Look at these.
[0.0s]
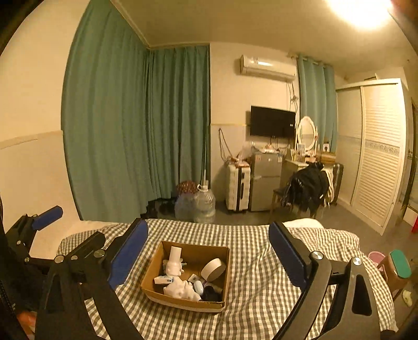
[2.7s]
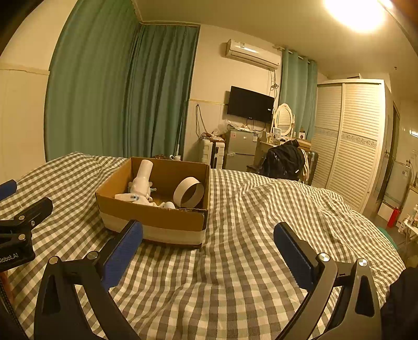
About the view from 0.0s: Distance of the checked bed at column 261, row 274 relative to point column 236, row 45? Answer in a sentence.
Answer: The distance of point column 236, row 45 from the checked bed at column 261, row 274 is about 2.69 meters.
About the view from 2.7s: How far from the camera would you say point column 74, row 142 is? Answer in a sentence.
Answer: Seen from the camera, point column 74, row 142 lies at a depth of 0.88 meters.
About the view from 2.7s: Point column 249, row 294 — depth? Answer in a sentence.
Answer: The picture puts point column 249, row 294 at a depth of 0.14 meters.
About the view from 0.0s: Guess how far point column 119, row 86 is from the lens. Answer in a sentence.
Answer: In camera coordinates, point column 119, row 86 has a depth of 1.22 meters.
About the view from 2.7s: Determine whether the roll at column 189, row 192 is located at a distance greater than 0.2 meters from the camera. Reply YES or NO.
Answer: YES
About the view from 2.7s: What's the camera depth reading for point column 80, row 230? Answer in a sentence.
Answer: The distance between the lens and point column 80, row 230 is 0.22 meters.
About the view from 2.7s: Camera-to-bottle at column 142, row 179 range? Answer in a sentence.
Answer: Seen from the camera, the bottle at column 142, row 179 lies at a depth of 0.36 meters.
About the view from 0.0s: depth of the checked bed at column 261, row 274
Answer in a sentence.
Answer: The camera sees the checked bed at column 261, row 274 at a depth of 0.41 meters.
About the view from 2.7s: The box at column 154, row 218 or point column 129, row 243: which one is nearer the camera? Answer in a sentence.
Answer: Checking the box at column 154, row 218 against point column 129, row 243, the one with less depth is point column 129, row 243.
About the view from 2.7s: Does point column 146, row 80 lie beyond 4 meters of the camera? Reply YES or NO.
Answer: NO
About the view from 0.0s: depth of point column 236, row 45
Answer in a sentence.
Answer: The distance between the camera and point column 236, row 45 comes out to 1.84 meters.
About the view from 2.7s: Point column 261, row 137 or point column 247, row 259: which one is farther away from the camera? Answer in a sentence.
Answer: When point column 261, row 137 and point column 247, row 259 are compared by camera distance, the farther is point column 261, row 137.
